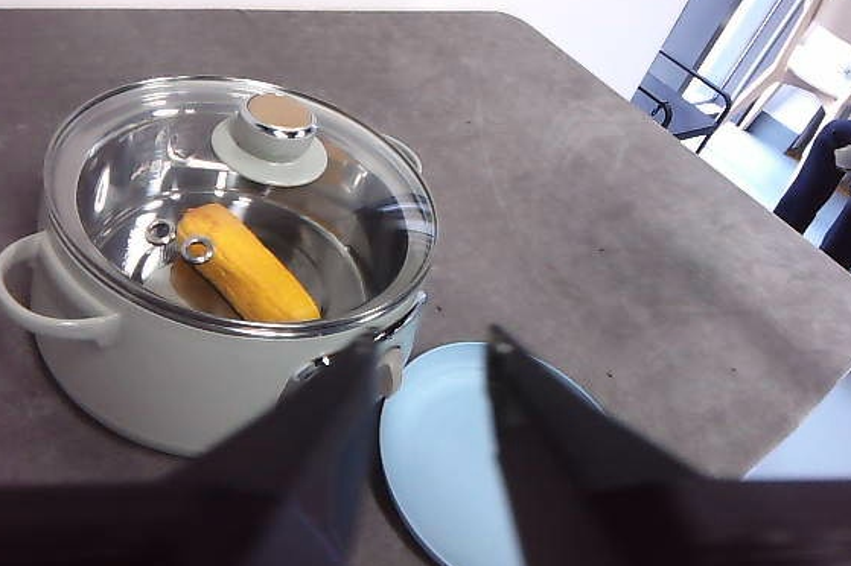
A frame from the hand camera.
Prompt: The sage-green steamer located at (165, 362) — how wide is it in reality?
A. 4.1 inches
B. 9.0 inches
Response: B

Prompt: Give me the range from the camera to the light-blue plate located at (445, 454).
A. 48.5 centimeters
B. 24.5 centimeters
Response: A

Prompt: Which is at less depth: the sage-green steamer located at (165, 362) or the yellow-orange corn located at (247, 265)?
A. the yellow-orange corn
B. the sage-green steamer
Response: B

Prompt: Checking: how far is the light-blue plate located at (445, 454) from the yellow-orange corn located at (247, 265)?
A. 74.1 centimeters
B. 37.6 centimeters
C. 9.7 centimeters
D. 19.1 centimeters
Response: D

